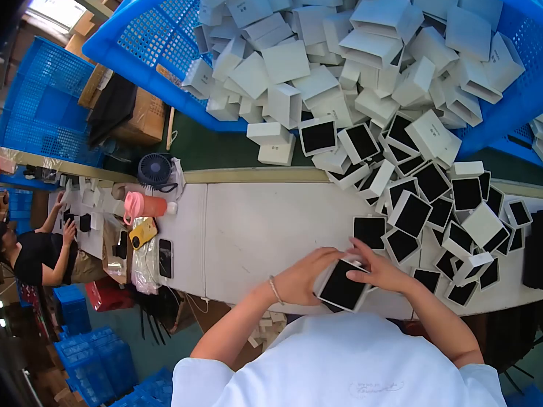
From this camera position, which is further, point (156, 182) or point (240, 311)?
point (156, 182)

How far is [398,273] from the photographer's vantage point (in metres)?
0.35

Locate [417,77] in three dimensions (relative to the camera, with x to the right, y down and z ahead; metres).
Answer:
(0.257, -0.240, 0.302)

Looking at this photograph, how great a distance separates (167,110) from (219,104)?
14.48 inches

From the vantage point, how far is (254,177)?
662 millimetres

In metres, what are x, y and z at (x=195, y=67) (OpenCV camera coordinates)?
(-0.218, -0.364, 0.501)

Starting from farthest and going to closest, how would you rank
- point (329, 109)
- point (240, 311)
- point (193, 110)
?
point (193, 110) → point (329, 109) → point (240, 311)

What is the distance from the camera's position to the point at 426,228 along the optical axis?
19.77 inches

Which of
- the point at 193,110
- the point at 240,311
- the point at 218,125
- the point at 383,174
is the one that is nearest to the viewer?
the point at 240,311

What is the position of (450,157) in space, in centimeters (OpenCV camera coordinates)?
(42.9, -12.0, 41.0)

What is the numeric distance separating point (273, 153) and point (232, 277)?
15.75 inches

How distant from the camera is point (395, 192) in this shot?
17.88 inches

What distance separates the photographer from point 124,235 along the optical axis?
0.80 metres

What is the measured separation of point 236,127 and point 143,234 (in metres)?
0.54

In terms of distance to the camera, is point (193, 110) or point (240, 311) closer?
point (240, 311)

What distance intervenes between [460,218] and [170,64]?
84.5 cm

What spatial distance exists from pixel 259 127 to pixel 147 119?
0.52 m

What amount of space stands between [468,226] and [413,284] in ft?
0.83

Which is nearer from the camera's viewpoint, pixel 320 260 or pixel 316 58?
pixel 320 260

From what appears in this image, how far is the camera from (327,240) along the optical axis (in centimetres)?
59.2

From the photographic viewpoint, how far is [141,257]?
0.79 metres

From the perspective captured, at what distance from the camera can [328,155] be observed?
555 mm

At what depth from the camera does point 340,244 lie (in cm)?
58.1
